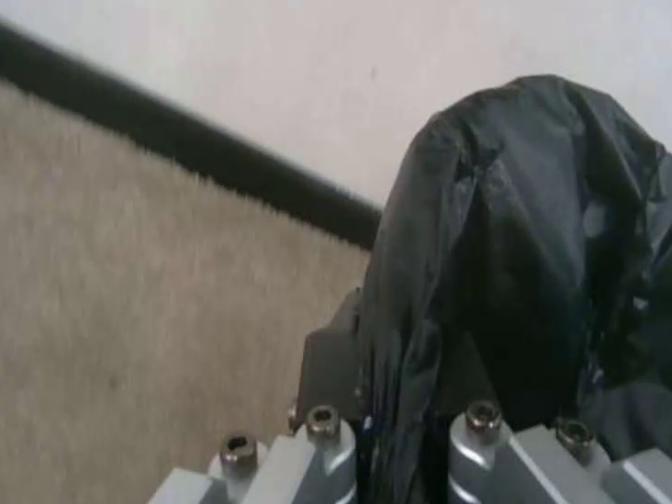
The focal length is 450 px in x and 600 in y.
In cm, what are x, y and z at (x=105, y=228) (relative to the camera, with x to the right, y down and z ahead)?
(-22.3, -1.7, 43.8)

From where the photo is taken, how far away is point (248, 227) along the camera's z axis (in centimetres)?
50.4

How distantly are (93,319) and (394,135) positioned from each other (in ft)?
1.026

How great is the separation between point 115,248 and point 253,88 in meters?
0.177

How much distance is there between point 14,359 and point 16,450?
2.24 inches

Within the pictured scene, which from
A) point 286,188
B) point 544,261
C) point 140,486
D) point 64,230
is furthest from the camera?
point 286,188

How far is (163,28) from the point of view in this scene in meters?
0.425

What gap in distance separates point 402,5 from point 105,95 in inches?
12.07

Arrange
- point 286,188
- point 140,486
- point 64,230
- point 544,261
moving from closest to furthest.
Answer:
point 544,261 → point 140,486 → point 64,230 → point 286,188

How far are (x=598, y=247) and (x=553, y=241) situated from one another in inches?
0.88

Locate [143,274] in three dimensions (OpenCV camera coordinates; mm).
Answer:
(-184, 17, 431)

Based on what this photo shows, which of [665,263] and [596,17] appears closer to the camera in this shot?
[665,263]

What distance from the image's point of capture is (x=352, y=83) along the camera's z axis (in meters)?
0.437

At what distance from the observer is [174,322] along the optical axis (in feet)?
1.384

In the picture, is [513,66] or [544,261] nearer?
[544,261]

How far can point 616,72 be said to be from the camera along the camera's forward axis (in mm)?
397

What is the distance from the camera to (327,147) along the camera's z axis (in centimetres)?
48.3

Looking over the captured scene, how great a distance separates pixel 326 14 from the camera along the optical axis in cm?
40.1

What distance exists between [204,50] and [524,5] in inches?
11.38

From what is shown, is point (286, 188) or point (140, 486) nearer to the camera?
point (140, 486)

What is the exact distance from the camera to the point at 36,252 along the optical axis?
40.2 cm

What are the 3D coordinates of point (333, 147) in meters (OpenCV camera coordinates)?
(-0.002, -0.083, 0.482)

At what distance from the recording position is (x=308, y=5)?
1.307ft
